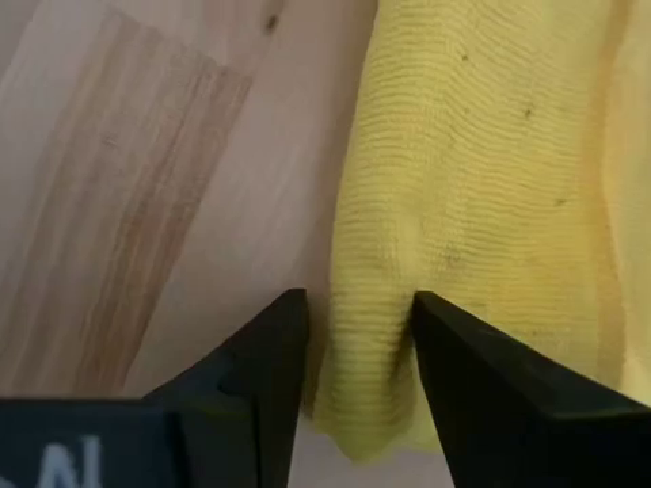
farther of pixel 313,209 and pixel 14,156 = Pixel 313,209
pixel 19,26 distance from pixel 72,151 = 26 mm
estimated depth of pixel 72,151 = 90 mm
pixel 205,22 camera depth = 99 mm
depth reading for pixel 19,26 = 87 mm
